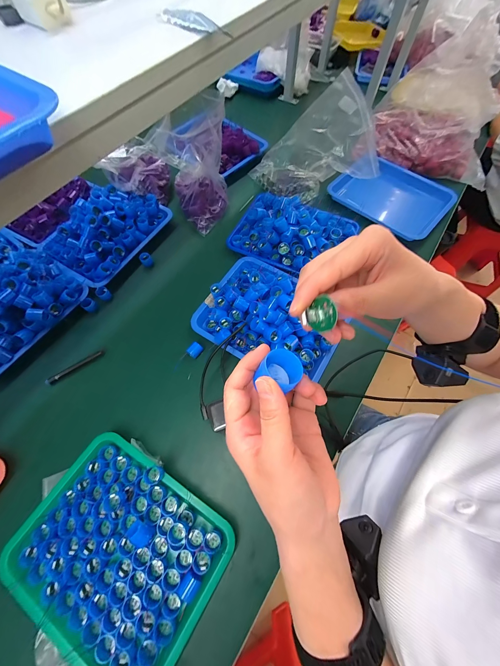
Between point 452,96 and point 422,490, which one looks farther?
point 452,96

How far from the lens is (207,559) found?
16.99 inches

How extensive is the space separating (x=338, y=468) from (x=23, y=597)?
54.3cm

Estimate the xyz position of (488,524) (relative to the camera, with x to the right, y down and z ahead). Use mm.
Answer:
(152, 122, 160)

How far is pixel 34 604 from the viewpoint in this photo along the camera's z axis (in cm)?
39.3

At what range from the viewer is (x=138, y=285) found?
2.289ft

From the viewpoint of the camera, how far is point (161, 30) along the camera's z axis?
1.067ft

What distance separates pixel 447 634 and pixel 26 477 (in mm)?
690

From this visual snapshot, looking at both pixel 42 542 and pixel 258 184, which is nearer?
pixel 42 542

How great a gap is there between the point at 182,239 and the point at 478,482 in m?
0.76

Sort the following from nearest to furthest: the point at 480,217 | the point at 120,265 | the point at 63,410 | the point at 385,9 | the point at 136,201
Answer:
the point at 63,410 < the point at 120,265 < the point at 136,201 < the point at 480,217 < the point at 385,9

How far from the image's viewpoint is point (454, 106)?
0.91 metres

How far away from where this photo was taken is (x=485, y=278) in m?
1.59

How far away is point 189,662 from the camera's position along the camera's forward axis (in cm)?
38.9

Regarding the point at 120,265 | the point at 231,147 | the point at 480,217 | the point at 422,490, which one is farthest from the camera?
the point at 480,217

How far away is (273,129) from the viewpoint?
124.4 cm

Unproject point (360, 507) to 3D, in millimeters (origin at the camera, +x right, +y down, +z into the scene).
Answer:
(140, 222, 317)

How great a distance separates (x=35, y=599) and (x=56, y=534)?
8.2 cm

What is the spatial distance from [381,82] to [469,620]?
1.88m

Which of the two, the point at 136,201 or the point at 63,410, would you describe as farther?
the point at 136,201

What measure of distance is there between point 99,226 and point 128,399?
18.22 inches

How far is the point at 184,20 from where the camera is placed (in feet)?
1.01

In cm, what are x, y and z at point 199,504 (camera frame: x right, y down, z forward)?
(-9.2, 31.2, 45.4)
